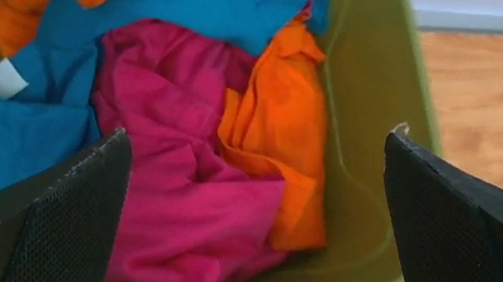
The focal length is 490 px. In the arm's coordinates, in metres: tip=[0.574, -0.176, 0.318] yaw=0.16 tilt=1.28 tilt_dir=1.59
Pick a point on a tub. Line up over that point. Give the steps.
Tub: pixel (389, 65)
Where the gripper would land: (138, 212)
Gap right in the image ≈ 0.178 m
Gap up in the image ≈ 0.118 m
Image right, in the arm's axes = (cos(yaw), sin(yaw)) = (cos(0.16), sin(0.16)) = (0.987, 0.159)
Image up, in the arm's axes = (-sin(yaw), cos(yaw)) = (-0.159, 0.987)
Move = gap right × image right + gap up × image up = 0.178 × (0.987, 0.159) + 0.118 × (-0.159, 0.987) = (0.157, 0.145) m
New position = tip + move = (0.574, -0.176) + (0.157, 0.145) = (0.731, -0.031) m
Distance to move = √(0.157² + 0.145²) = 0.214 m
Lined up before the move (within 0.02 m)? 0.214 ≥ 0.02, so no
